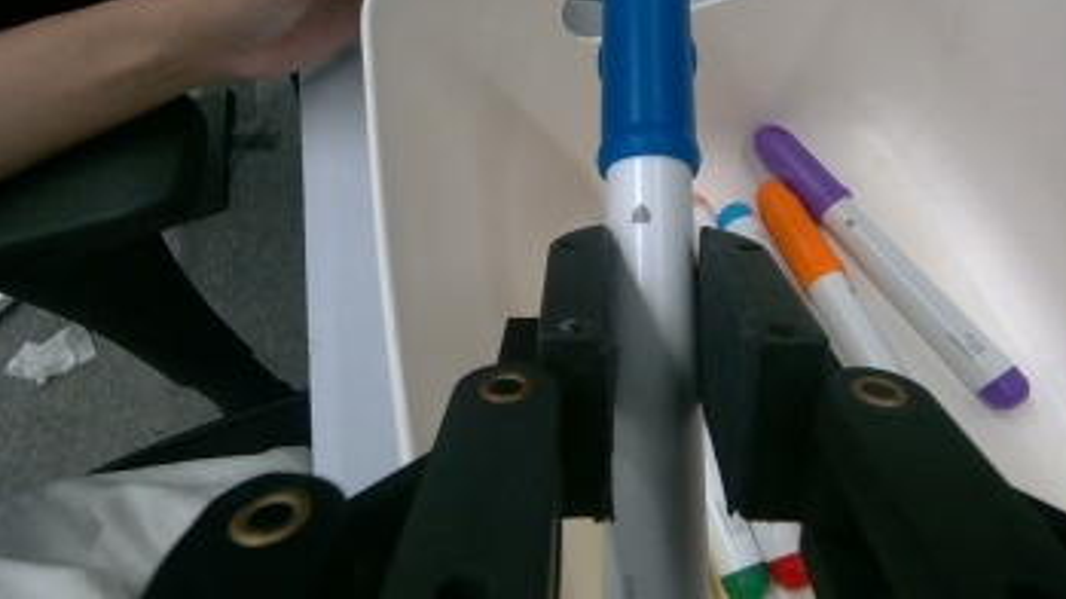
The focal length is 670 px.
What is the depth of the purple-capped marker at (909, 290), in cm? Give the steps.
Physical size ≈ 13.2 cm
Opposite edges: (756, 131), (1017, 402)
Size in pixels = √((1017 − 756)² + (402 − 131)²) = 376 px
Distance = focal length × physical size ÷ size in pixels = 670 × 13.2 ÷ 376 = 23.5 cm
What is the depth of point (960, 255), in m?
0.246
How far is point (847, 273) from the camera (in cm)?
25.0
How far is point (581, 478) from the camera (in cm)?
7.8
